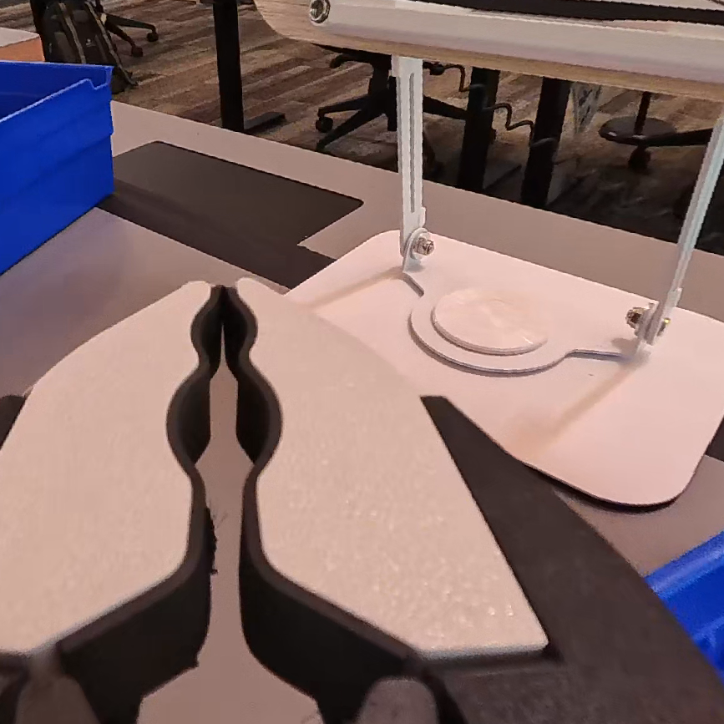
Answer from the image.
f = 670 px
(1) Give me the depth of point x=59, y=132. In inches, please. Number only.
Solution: 18
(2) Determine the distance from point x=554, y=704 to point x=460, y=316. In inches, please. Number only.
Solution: 13
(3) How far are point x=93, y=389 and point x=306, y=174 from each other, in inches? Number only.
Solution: 20
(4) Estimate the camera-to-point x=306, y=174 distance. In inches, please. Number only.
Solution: 23
